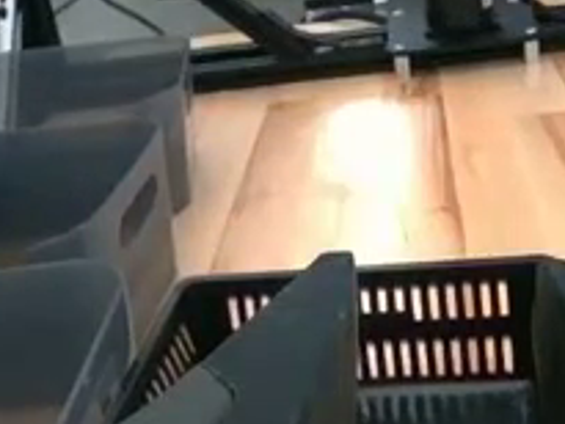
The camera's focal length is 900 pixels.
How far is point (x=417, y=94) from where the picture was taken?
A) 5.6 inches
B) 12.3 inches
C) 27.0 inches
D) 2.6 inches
C
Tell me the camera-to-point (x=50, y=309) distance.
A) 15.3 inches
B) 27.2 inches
A
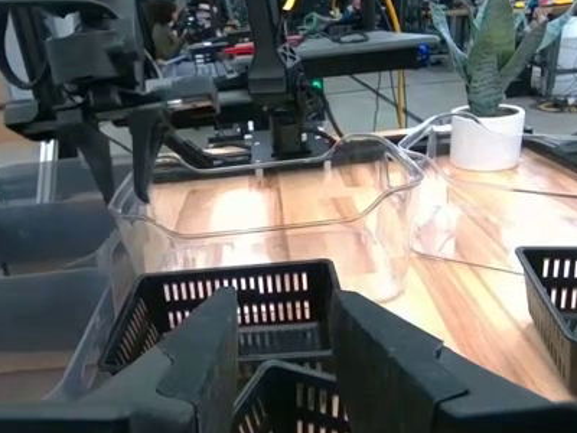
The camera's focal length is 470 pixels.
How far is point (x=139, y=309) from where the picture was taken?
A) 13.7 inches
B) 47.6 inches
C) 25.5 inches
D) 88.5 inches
A
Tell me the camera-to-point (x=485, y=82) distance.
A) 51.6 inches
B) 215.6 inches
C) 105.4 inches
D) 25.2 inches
D
